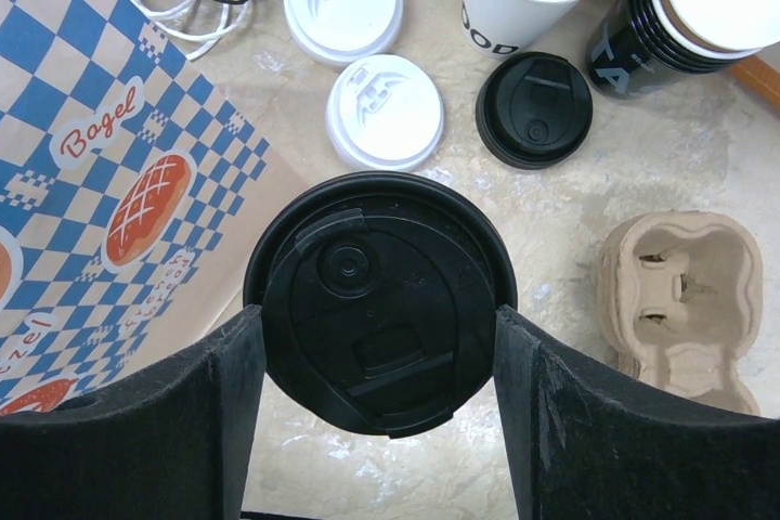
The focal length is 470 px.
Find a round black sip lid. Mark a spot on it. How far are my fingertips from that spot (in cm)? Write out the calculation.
Where the fingertips would meet: pixel (379, 315), depth ≈ 15.0 cm
Round black sip lid: pixel (380, 282), depth ≈ 13.8 cm
Ahead = object depth - fingertip depth = 13.8 - 15.0 = -1.2 cm
Right of the fingertips ≈ 0.0 cm
Down from the fingertips ≈ -1.1 cm
Distance = √(ahead² + right² + down²) = √((-1.2)² + 0.0² + (-1.1)²) = 1.6 cm
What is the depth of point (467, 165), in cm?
37.8
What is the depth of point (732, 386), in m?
0.32
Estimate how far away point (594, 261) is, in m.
0.38
